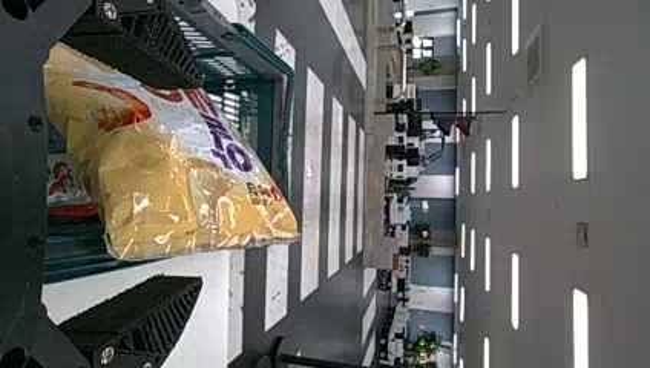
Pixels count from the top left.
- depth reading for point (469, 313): 9.80 metres.
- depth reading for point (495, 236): 7.25 metres.
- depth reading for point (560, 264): 3.93 metres.
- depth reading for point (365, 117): 6.35 metres.
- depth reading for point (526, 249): 5.21 metres.
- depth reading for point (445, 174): 13.49 metres.
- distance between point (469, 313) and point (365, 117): 7.12 metres.
